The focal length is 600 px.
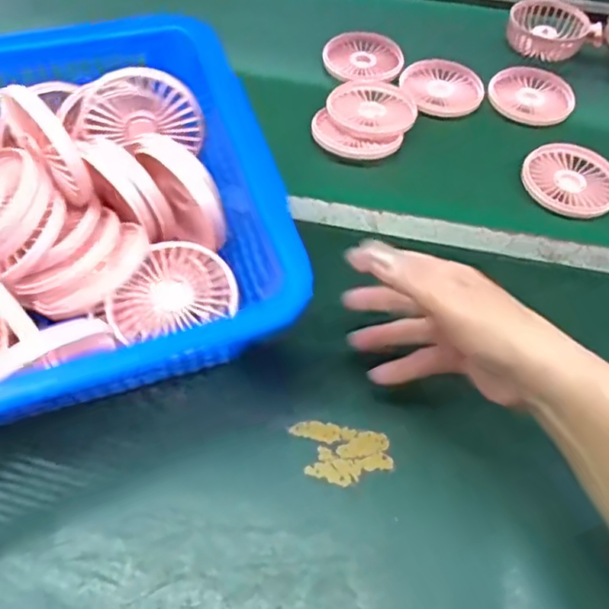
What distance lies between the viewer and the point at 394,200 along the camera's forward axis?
59.4cm

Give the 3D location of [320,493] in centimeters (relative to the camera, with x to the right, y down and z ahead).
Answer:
(1.1, 12.1, 38.3)

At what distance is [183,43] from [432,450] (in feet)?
1.148

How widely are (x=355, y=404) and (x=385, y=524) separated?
0.081 m

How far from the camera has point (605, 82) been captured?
668mm

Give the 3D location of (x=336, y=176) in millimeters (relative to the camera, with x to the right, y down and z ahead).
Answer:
(32, -127, 593)

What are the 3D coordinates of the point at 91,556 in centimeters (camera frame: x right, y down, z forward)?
(-12.8, 15.1, 35.8)

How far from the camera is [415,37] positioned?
74.1 cm

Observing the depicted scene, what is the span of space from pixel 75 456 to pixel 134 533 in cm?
6.8

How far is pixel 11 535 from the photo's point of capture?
0.367 metres

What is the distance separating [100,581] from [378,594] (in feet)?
0.538

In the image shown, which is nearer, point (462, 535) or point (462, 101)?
point (462, 535)

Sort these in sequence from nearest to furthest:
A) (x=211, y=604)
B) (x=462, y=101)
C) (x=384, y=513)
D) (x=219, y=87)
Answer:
(x=211, y=604), (x=384, y=513), (x=219, y=87), (x=462, y=101)

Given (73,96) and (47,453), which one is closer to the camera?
(47,453)

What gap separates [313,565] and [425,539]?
0.071 metres

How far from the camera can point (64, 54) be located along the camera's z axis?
1.491 feet

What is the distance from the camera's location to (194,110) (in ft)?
1.472

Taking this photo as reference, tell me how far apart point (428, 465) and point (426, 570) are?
64mm

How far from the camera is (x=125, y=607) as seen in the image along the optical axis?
0.341 m

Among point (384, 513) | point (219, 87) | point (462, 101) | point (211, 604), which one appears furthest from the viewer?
point (462, 101)

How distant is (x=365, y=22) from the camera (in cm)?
75.2

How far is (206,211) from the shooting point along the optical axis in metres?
0.405
